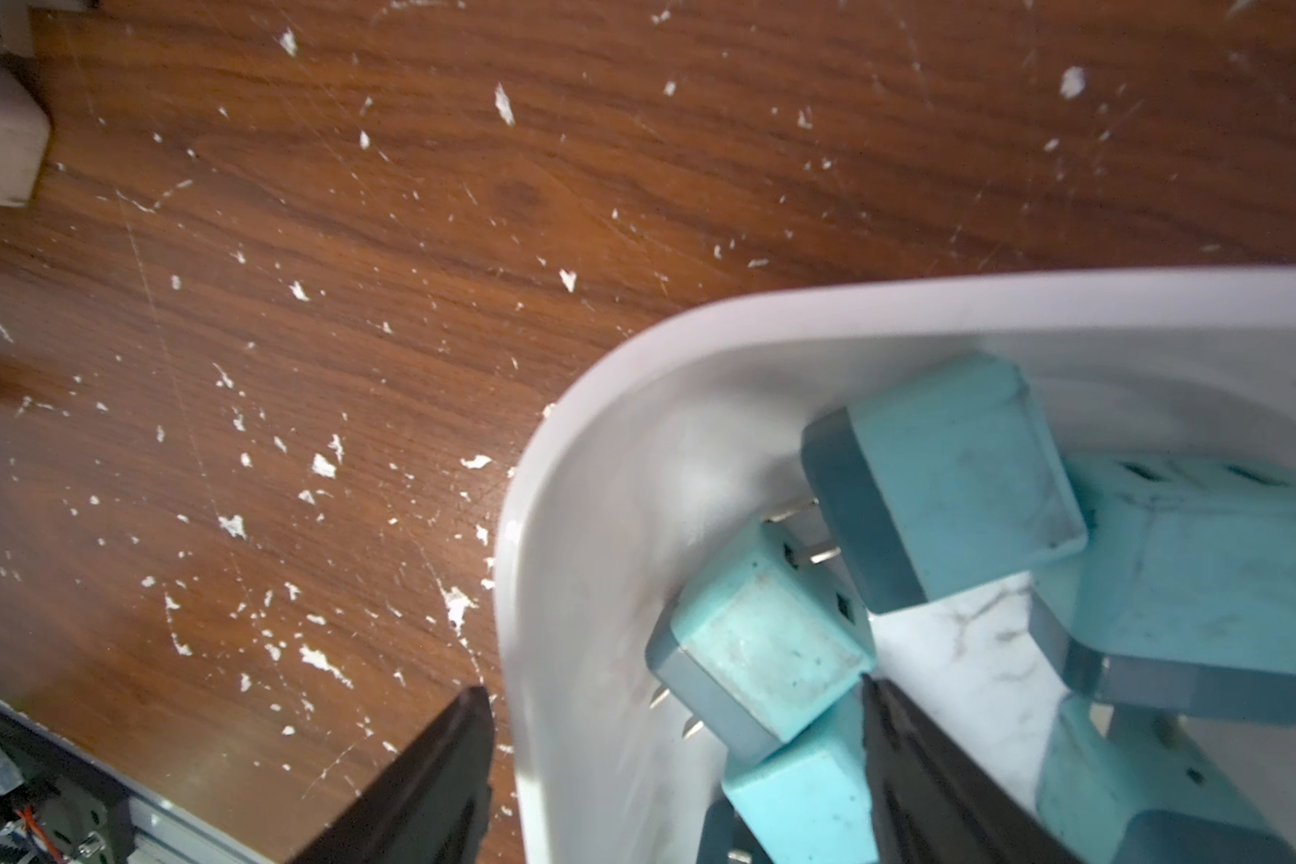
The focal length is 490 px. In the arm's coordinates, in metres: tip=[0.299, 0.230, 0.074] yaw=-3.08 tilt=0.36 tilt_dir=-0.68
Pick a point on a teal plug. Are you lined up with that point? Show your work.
Teal plug: pixel (1183, 618)
Where the gripper would land: (681, 630)
Gap right in the picture: about 0.097 m
Gap up in the picture: about 0.019 m
Picture right, in the arm's axes = (cos(yaw), sin(yaw)) = (cos(-3.08), sin(-3.08)) = (-0.998, -0.062)
Picture up, in the arm's axes = (-sin(yaw), cos(yaw)) = (0.062, -0.998)
Move = gap right * picture right + gap up * picture up = 0.097 * (-0.998, -0.062) + 0.019 * (0.062, -0.998) = (-0.096, -0.025) m
New position = tip + move = (0.299, 0.230) + (-0.096, -0.025) = (0.203, 0.205) m
Distance to move = sqrt((-0.096)^2 + (-0.025)^2) = 0.099 m
Lined up (within 0.02 m)? 0.099 >= 0.02, so no
